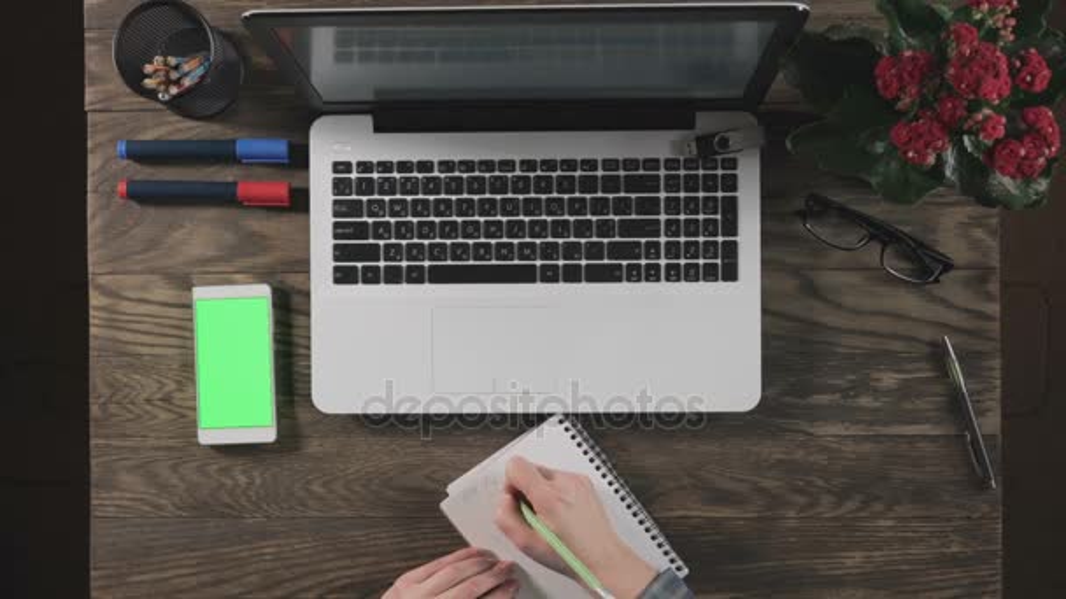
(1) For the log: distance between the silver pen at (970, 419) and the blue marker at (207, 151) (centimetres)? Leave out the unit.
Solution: 68.5
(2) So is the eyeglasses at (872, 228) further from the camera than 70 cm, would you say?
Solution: yes
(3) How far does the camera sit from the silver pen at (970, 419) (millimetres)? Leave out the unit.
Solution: 1107
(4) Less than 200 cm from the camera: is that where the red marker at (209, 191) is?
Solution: yes
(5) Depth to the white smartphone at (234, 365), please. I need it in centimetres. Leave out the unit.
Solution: 111.6
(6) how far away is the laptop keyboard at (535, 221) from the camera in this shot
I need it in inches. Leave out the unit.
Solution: 43.0
